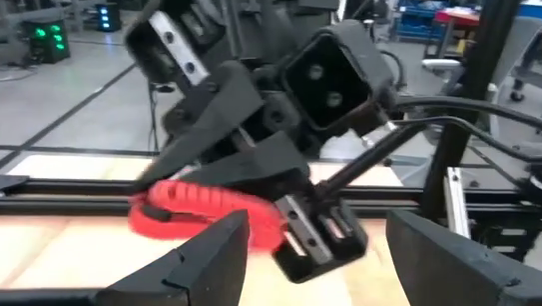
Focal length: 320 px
The distance between the lens and point (83, 105) is 304.1 centimetres.
By my estimate, point (307, 125) is 18.8 centimetres from the camera.
The distance separating point (83, 105) and point (485, 206) is roughly 328.8 centimetres.
A straight line from point (307, 125) to point (21, 20) would be 485.9 centimetres long.
The z-distance from the camera to point (171, 235) is 13.0 centimetres.
